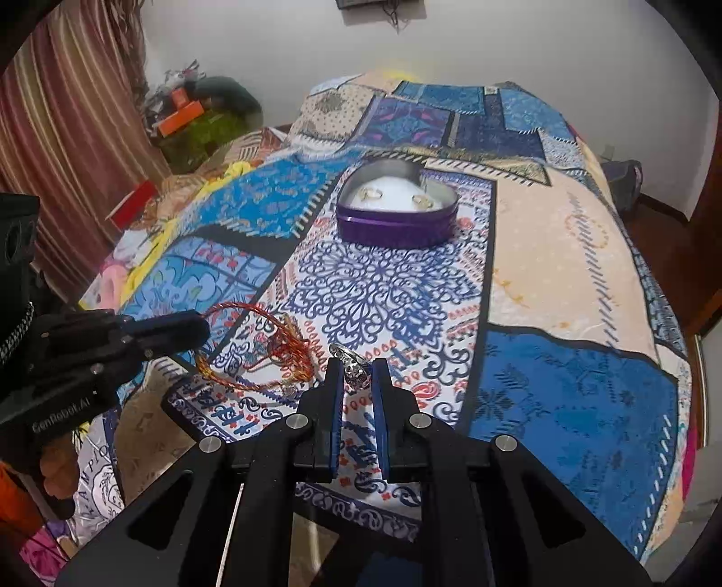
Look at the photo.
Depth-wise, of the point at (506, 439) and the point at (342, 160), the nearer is the point at (506, 439).
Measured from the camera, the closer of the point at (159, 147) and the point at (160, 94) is the point at (160, 94).
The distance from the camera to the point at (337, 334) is 171 millimeters.
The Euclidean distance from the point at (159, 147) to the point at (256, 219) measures 1805 millimeters.
